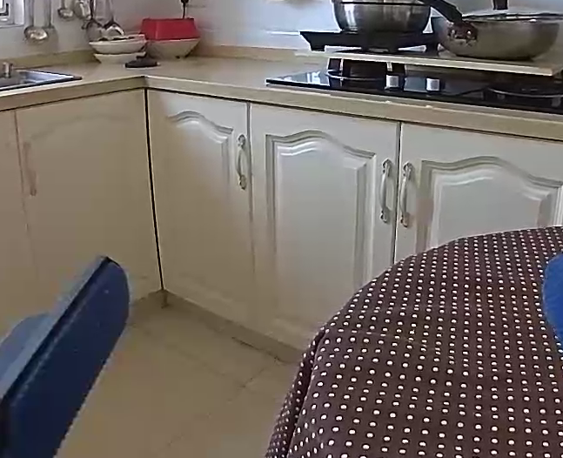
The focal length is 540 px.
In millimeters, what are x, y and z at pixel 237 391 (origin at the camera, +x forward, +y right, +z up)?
(1429, -126, -449)

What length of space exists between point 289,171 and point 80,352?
1.197m

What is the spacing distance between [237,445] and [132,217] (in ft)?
2.464

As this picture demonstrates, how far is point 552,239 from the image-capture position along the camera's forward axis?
607mm

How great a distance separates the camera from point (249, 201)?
139.7cm

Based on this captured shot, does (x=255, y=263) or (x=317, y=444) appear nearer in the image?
(x=317, y=444)

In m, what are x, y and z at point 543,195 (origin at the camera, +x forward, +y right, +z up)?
(0.926, 0.489, 0.047)

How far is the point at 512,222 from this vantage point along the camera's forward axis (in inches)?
38.77

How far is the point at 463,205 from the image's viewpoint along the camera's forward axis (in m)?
1.037

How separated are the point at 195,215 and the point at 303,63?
2.002 ft

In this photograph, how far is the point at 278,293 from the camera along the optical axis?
4.759 feet

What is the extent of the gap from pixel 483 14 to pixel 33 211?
120.6 cm

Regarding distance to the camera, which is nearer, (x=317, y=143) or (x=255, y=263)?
(x=317, y=143)

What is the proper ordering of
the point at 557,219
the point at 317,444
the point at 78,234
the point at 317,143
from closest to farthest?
1. the point at 317,444
2. the point at 557,219
3. the point at 317,143
4. the point at 78,234

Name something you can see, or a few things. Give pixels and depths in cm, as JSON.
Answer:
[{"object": "brown polka-dot tablecloth", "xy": [507, 399], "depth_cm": 36.2}]

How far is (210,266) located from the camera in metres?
1.585

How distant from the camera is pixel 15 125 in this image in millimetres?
1210

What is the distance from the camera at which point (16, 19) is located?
5.467ft
